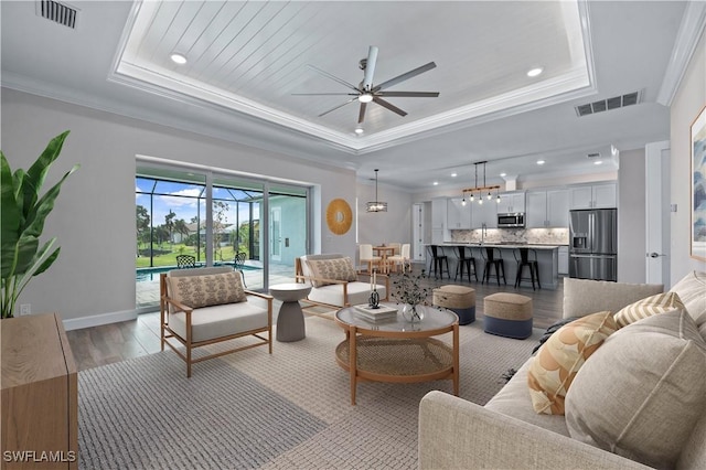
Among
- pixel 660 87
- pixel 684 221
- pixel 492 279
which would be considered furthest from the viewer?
pixel 492 279

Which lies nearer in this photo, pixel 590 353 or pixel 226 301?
pixel 590 353

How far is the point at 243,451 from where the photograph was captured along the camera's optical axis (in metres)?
1.78

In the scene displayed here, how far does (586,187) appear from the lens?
8.34m

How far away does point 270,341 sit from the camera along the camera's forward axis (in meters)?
3.12

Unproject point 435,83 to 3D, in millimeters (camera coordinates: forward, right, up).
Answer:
(4039, 1025, 1891)

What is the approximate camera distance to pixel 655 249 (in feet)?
13.1

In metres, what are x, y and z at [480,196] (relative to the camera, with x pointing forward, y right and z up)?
(9.70, 3.82, 1.14)

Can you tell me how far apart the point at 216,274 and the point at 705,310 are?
3.52 metres

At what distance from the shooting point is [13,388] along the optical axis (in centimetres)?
114

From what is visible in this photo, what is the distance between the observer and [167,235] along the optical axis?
498cm

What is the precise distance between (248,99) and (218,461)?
431 centimetres

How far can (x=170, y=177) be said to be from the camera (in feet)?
16.4

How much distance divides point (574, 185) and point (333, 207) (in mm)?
6446

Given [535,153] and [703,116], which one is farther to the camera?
[535,153]

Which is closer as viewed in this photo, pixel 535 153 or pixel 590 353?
pixel 590 353

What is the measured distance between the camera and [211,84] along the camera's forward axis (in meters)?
4.15

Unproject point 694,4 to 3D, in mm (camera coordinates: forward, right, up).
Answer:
(2266, 2388, 1609)

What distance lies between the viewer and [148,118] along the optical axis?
4.41 metres

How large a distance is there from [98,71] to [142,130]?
43.9 inches

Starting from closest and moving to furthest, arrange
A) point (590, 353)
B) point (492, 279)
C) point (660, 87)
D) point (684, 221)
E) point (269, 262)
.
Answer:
point (590, 353), point (684, 221), point (660, 87), point (269, 262), point (492, 279)

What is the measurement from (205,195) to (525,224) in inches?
333

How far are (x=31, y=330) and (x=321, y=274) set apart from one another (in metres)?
3.07
